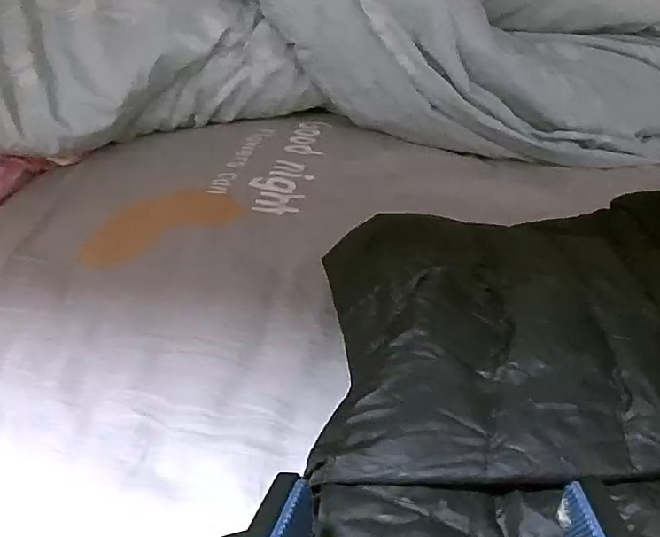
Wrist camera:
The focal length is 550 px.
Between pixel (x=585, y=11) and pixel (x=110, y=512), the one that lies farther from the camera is pixel (x=585, y=11).
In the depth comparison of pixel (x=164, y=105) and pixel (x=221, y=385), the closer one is pixel (x=221, y=385).
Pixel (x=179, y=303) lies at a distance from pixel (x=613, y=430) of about 25.6 cm.
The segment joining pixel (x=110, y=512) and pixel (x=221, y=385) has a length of 8.7 cm.
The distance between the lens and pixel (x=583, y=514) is 9.2 cm.
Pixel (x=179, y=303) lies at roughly 32.8 cm from the camera.
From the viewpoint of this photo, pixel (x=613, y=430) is 15.2 cm away.
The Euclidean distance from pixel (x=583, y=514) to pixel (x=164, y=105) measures 58.4 cm.
